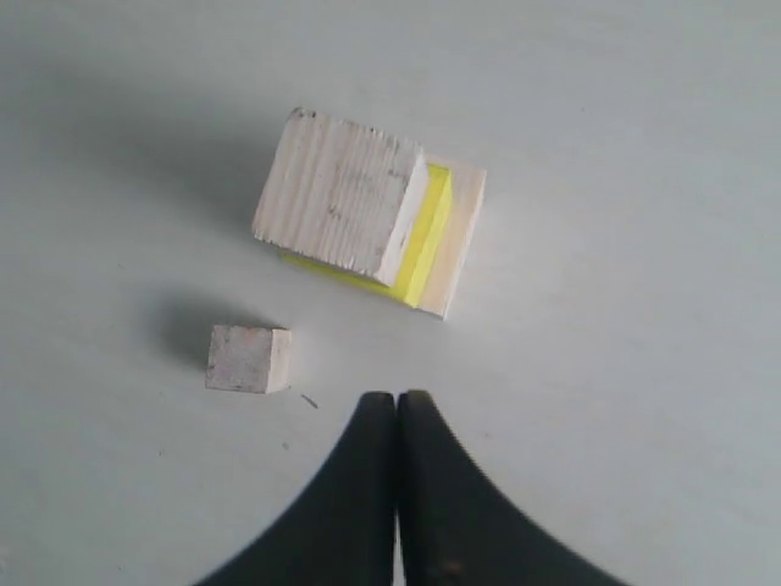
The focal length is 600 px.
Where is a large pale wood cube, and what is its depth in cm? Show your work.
Pixel: (339, 204)
Edges: (320, 261), (367, 126)
Size in pixels = sqrt((367 - 320)^2 + (261 - 126)^2) = 143 px
Actual size ≈ 5.0 cm
Distance = focal length * actual size / size in pixels = 600 * 5.0 / 143 = 21.0 cm
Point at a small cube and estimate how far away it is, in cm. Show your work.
Pixel: (248, 357)
Edges: (208, 357), (288, 362)
Size in pixels = sqrt((288 - 208)^2 + (362 - 357)^2) = 80 px
Actual size ≈ 5.0 cm
Distance = focal length * actual size / size in pixels = 600 * 5.0 / 80 = 37.5 cm
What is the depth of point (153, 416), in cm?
41.7
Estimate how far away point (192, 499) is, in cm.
40.6
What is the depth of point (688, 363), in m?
0.369
